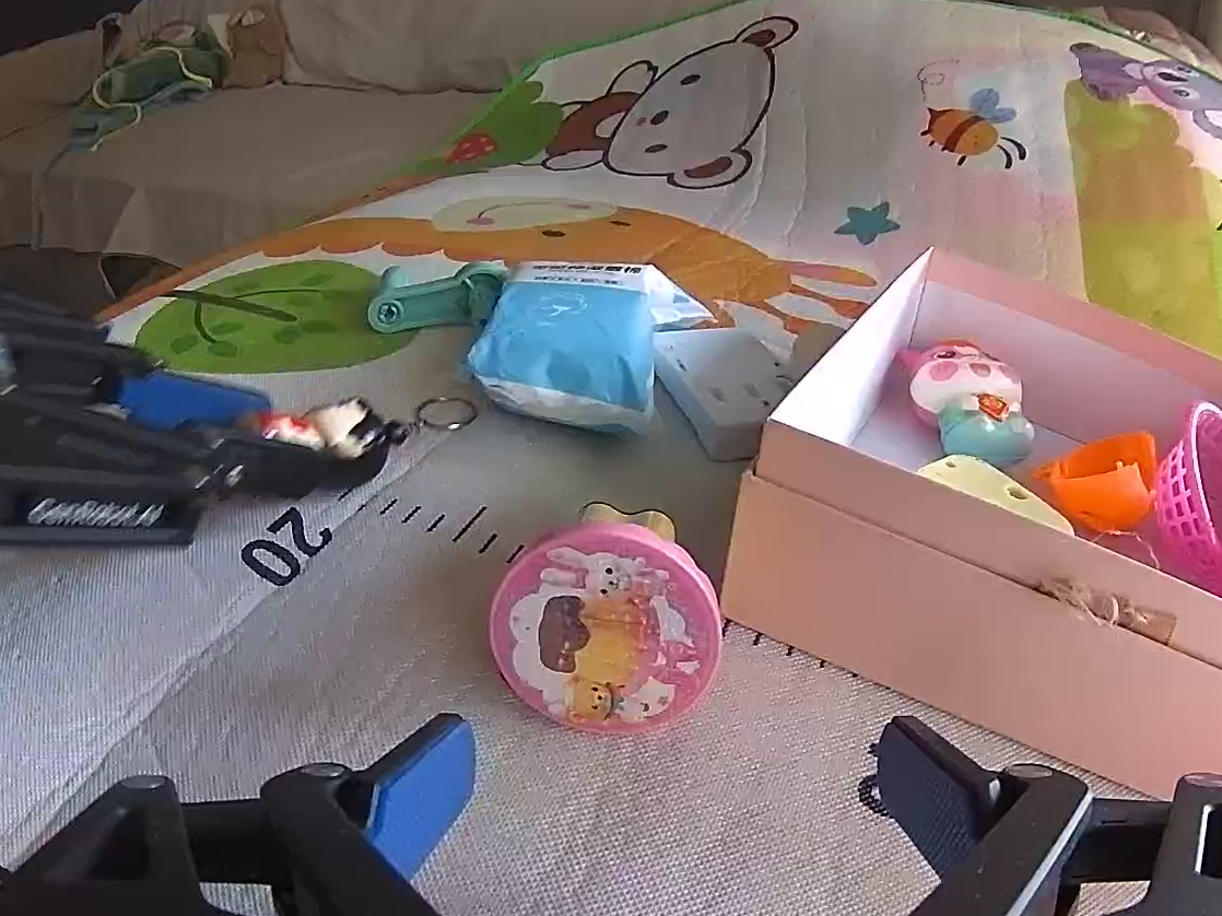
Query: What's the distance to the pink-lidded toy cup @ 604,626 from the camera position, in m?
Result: 0.193 m
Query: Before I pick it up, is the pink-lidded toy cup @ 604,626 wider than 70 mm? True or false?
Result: false
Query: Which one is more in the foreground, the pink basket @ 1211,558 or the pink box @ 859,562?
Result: the pink box
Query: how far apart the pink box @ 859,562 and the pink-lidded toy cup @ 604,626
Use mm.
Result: 69 mm
